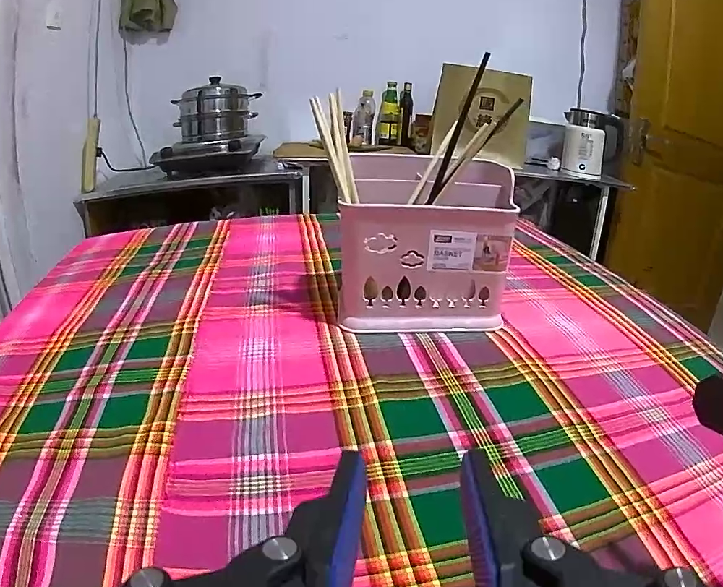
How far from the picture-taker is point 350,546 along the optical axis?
8.2 centimetres

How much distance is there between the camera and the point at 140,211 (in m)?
1.378

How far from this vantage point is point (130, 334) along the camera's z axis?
0.369 metres

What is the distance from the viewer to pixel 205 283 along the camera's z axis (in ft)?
1.545

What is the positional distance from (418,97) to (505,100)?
0.490m

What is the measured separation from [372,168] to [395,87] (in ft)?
4.377

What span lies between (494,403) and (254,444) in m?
0.161

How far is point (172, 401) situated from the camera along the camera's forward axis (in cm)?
28.4

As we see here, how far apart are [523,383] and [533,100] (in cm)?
169.6

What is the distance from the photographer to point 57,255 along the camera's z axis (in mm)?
1100

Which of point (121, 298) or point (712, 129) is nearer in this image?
point (121, 298)

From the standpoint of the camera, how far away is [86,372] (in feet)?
1.029

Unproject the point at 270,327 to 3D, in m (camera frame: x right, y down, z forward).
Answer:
(-0.079, 0.029, 0.380)

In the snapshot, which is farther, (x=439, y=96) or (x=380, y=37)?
(x=380, y=37)

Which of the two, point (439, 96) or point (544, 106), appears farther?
point (544, 106)

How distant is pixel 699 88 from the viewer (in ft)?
4.098

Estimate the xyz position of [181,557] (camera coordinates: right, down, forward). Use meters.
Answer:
(-0.091, 0.122, 0.174)

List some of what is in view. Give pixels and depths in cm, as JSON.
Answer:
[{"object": "pink plaid cloth", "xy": [244, 402], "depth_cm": 28.7}, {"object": "yellow door", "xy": [685, 113], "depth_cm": 129.2}, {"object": "pink utensil basket", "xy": [429, 257], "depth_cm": 35.5}, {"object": "steel steamer pot", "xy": [215, 113], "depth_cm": 129.1}]
